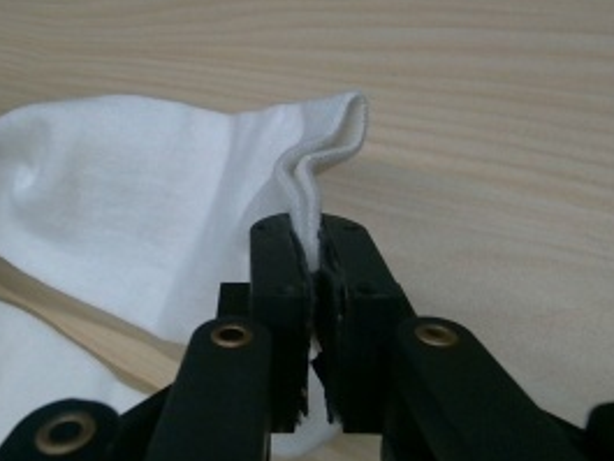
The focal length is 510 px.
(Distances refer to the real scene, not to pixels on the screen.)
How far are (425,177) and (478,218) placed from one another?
0.079 ft

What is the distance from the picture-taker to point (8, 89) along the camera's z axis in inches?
10.79

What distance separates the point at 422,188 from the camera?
178mm

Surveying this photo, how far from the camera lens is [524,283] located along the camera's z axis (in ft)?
0.506

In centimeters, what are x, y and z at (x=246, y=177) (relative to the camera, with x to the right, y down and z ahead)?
(-2.0, -1.8, 16.5)

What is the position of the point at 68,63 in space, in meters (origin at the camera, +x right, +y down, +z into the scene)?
(-0.135, -0.095, 0.272)

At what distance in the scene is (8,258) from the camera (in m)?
0.178

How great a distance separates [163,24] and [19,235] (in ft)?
0.487

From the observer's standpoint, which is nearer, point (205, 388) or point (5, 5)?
point (205, 388)

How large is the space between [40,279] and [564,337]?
0.565ft

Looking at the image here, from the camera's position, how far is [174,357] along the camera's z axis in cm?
16.5

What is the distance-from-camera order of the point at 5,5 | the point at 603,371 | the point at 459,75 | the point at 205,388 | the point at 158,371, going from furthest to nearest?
the point at 5,5 → the point at 459,75 → the point at 158,371 → the point at 603,371 → the point at 205,388

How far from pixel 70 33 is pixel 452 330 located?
29.9 cm

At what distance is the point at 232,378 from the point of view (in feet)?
0.204

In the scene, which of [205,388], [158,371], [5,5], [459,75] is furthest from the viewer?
[5,5]

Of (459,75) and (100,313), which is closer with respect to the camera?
(100,313)

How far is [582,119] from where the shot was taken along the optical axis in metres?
0.178

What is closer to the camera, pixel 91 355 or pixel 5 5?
pixel 91 355

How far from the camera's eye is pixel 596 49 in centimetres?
19.3

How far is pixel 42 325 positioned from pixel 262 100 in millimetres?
128

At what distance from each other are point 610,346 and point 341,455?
7.7 cm

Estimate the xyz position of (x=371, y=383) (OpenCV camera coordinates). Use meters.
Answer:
(0.010, 0.023, 0.077)

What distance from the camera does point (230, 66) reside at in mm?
236
